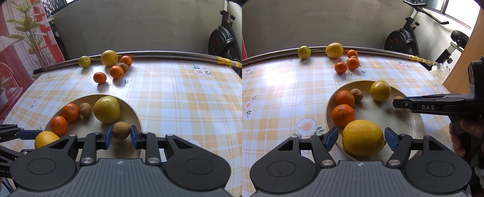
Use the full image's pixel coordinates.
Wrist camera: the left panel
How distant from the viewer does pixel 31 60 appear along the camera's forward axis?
0.671 meters

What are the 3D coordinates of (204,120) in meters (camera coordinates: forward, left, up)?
(0.162, -0.153, -0.038)

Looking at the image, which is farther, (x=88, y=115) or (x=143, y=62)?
(x=143, y=62)

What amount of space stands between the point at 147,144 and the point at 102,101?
0.395 ft

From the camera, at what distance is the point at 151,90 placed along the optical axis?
0.817ft

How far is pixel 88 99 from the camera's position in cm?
23.5

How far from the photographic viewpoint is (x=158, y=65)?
0.317 metres

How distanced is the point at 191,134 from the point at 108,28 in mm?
1409

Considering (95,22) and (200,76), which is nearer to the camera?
(200,76)

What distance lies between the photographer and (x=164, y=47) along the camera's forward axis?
1.182m

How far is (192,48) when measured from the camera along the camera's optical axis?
3.458 ft

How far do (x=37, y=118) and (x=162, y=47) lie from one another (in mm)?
1378

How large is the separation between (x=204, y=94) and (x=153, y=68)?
6.43 inches

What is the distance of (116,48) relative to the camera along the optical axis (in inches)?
53.38

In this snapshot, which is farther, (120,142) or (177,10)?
(177,10)

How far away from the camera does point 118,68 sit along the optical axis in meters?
0.291

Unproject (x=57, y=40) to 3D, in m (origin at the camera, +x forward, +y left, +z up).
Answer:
(1.264, 0.891, 0.839)
